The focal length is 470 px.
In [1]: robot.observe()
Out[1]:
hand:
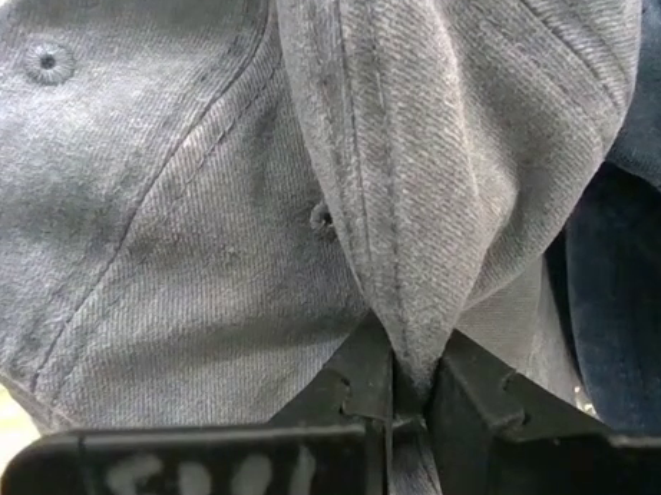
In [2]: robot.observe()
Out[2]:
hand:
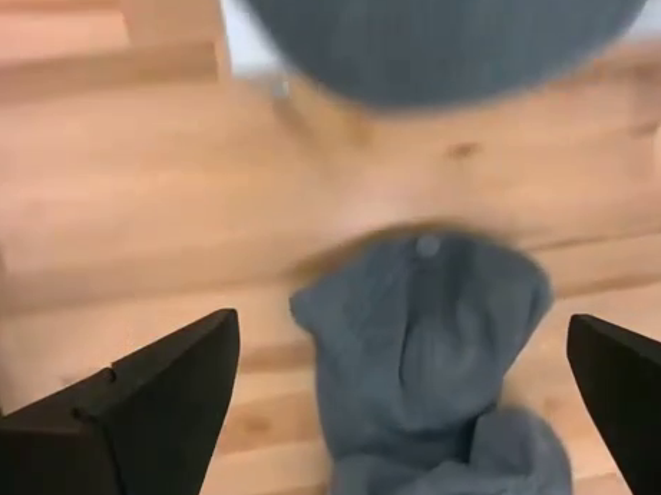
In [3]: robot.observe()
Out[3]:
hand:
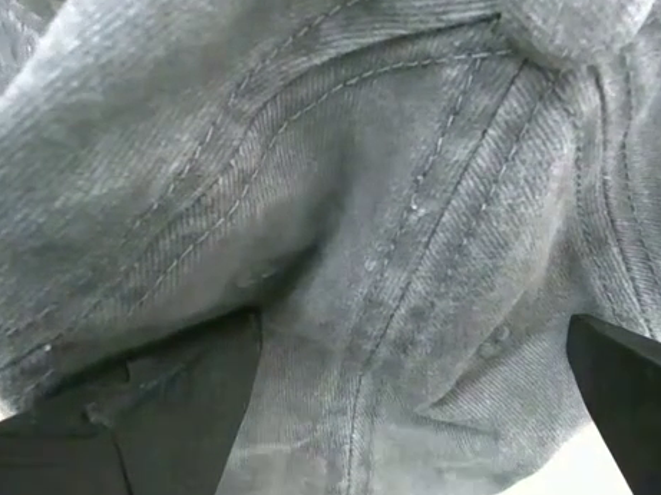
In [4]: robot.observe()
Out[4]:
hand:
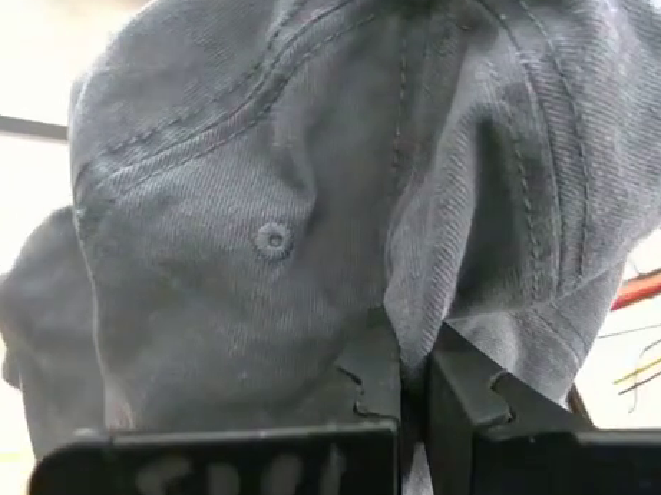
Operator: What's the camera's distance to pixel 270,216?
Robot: Pixel 270,216 is at a depth of 0.102 m.
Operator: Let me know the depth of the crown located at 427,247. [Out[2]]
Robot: The crown located at 427,247 lies at roughly 0.360 m from the camera.
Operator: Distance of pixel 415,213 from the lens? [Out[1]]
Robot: The estimated depth of pixel 415,213 from the camera is 0.082 m.
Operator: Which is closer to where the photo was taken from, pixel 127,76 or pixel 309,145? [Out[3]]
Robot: Looking at pixel 127,76 and pixel 309,145, what sits nearer the lens is pixel 127,76.
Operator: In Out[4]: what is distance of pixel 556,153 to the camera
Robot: The camera depth at pixel 556,153 is 0.081 m.
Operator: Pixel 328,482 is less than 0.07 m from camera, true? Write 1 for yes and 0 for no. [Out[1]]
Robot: 1
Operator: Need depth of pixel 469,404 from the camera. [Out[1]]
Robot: The estimated depth of pixel 469,404 from the camera is 0.066 m.
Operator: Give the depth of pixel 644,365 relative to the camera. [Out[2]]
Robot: Pixel 644,365 has a depth from the camera of 0.077 m.
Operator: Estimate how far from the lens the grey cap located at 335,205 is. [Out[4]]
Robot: Relative to the camera, the grey cap located at 335,205 sits at a depth of 0.105 m.
